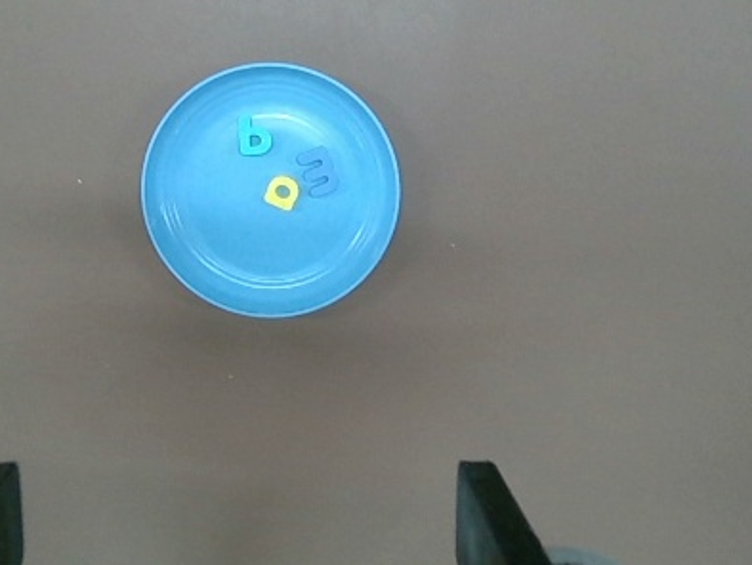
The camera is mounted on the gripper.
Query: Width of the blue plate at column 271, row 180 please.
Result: 0.197 m.
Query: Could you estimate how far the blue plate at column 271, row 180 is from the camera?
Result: 0.580 m.
